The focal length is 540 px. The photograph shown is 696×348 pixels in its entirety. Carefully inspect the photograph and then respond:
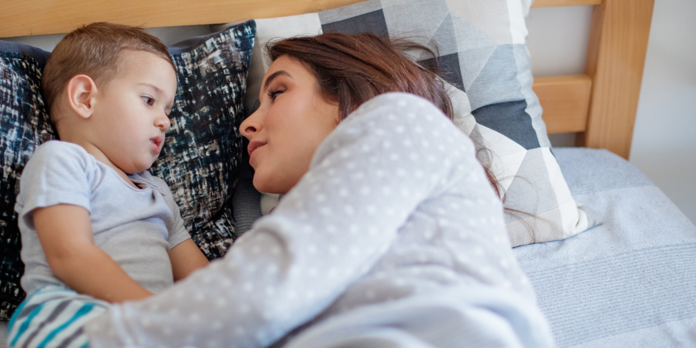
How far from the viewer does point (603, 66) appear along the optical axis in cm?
141

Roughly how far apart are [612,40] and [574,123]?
9.1 inches

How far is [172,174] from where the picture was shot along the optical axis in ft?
3.42

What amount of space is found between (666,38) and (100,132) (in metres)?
1.41

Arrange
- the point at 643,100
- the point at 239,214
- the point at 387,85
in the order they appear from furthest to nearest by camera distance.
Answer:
the point at 643,100, the point at 239,214, the point at 387,85

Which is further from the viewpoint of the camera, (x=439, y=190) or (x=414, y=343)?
(x=439, y=190)

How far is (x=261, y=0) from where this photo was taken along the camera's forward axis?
3.96ft

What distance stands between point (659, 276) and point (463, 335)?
681 millimetres

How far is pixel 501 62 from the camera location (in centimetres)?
118

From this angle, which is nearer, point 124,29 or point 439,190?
point 439,190

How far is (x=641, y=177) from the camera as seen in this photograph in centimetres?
133

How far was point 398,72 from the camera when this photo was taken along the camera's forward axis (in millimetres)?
974

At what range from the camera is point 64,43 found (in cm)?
101

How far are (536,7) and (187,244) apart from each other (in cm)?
106

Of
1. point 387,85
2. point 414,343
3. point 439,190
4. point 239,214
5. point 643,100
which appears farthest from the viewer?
point 643,100

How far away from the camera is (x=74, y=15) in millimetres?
1141

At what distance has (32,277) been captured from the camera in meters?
0.79

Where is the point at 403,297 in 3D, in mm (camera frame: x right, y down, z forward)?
(60, 134, 595)

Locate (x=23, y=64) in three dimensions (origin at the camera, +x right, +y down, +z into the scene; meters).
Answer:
(-0.61, -0.21, 0.99)

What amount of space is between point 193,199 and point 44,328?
39cm

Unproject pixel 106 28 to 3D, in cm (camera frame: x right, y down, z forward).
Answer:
(-46, -28, 101)

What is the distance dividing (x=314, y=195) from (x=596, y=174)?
98 centimetres

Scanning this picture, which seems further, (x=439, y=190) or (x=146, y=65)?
(x=146, y=65)
